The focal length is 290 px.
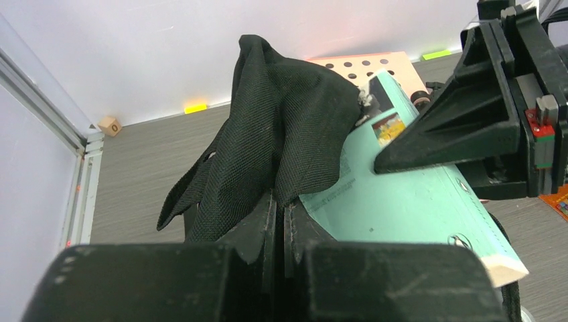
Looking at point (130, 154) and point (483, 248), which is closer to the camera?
point (483, 248)

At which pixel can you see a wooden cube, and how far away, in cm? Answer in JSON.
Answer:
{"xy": [109, 124], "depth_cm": 62.4}

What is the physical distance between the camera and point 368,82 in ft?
0.839

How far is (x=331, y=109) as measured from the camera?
15.6 cm

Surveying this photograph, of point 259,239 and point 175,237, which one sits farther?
point 175,237

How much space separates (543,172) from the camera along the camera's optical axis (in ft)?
0.527

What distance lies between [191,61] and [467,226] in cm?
58.3

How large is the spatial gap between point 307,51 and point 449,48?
406mm

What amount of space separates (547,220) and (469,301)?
2.014 ft

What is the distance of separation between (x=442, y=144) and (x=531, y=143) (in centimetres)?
4.1

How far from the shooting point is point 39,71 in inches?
20.85

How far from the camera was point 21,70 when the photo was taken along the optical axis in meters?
0.519

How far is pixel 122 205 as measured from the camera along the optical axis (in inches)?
21.06

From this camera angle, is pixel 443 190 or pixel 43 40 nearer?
pixel 443 190

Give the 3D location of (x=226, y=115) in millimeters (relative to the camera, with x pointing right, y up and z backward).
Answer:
(-132, 104, -658)

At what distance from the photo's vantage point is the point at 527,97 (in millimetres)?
156

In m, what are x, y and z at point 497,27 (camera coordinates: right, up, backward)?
(0.138, 0.086, -0.184)

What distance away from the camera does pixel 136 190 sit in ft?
1.814
